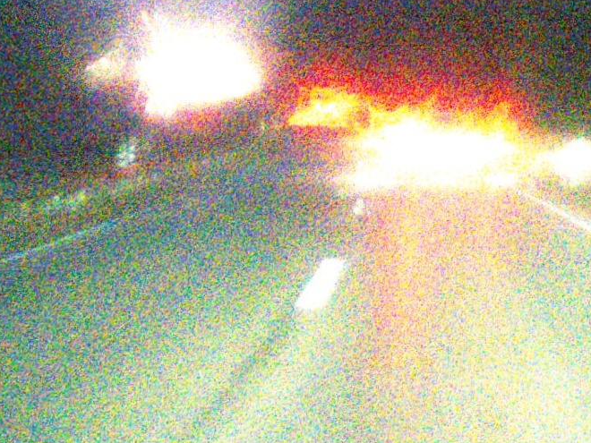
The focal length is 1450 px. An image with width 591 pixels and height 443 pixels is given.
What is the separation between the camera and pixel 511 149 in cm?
2755

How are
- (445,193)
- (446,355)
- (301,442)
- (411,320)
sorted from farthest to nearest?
(445,193) → (411,320) → (446,355) → (301,442)

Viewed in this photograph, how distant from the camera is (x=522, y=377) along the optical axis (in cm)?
870

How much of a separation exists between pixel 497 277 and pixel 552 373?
5.46m

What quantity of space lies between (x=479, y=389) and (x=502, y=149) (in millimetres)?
19482

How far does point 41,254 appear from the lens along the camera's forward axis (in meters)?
18.3

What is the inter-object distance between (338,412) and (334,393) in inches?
34.5

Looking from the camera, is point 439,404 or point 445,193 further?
point 445,193

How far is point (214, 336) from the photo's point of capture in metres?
10.8

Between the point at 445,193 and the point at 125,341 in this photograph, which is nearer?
the point at 125,341

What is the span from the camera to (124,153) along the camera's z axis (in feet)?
98.0

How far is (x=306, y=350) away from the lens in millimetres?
10017

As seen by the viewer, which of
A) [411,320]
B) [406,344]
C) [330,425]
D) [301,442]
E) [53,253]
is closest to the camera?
[301,442]

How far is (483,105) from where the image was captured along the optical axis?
27.5 metres

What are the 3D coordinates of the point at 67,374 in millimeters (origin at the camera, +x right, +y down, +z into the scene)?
(-1413, 907, 9461)

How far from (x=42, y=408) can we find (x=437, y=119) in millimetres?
20161

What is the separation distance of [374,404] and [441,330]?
8.90ft

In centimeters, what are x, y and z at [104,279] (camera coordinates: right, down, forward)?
(-185, 53, 1462)

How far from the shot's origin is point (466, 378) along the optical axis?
8.81 meters

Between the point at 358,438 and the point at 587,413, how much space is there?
4.40 ft

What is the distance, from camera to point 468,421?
7616 mm

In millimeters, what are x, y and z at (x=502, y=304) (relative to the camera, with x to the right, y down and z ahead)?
(1730, 669, 12049)

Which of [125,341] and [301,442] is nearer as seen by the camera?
[301,442]
